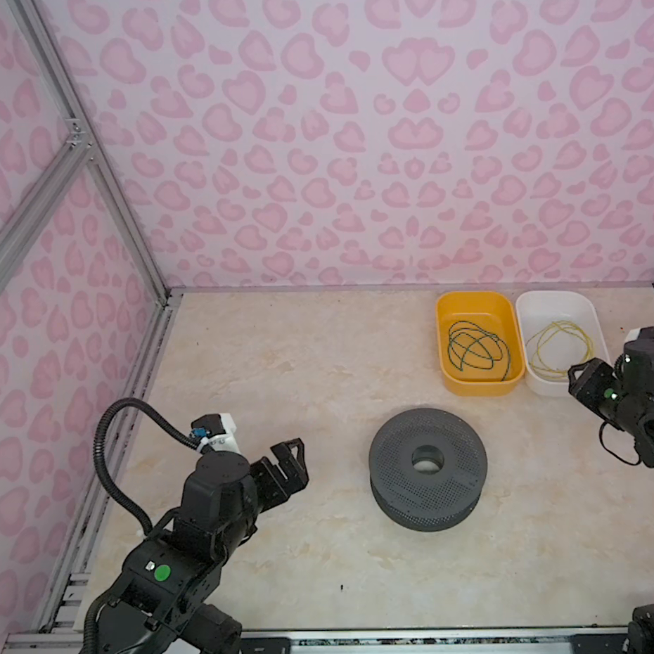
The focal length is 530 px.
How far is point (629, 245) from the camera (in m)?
1.19
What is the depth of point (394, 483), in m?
0.86
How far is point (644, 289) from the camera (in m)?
1.26
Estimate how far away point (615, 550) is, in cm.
85.5
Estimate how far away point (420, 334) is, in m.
1.15
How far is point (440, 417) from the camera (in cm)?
93.8
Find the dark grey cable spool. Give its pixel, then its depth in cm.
(438, 501), 83.7 cm
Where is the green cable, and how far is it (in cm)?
(469, 344), 111.1 cm
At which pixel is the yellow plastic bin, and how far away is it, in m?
(481, 335), 1.119 m
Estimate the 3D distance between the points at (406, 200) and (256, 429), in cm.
54.9
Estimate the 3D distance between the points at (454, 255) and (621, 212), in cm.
36.2
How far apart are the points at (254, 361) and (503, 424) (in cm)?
52.5
